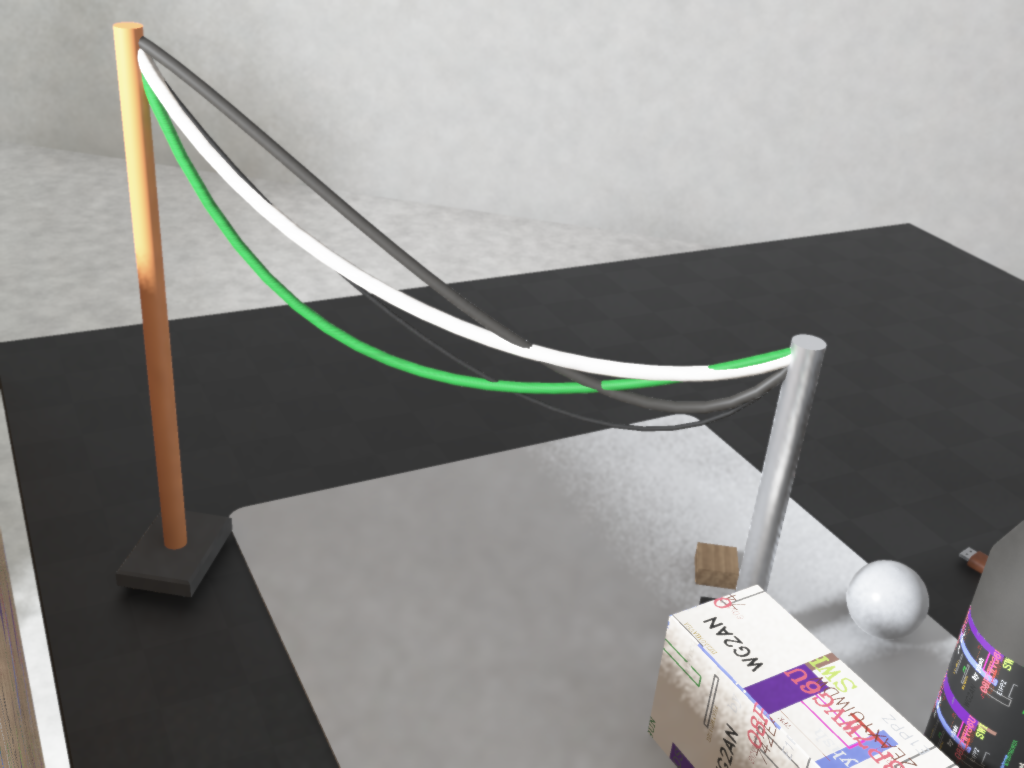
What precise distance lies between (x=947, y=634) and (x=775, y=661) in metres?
0.252

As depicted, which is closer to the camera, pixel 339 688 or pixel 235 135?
pixel 339 688

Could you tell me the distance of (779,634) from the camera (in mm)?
657

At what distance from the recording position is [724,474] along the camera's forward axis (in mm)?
984

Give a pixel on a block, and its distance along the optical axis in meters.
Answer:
(716, 565), 0.845 meters

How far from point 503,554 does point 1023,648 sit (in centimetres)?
39.7

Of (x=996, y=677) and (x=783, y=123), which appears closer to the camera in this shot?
(x=996, y=677)

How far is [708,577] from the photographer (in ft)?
2.767

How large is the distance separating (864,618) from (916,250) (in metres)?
0.853

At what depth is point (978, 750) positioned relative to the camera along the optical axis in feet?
1.997

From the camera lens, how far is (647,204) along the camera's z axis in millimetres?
3697

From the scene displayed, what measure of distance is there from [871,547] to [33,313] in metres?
2.569

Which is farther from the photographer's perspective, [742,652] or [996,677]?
[742,652]

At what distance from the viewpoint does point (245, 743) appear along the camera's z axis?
2.249ft

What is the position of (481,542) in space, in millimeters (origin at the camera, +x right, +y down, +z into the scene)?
(-24, 125, 873)

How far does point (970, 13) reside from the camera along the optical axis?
3228 millimetres

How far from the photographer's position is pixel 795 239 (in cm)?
150.9

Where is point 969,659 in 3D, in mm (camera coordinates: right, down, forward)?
(249, 150, 604)
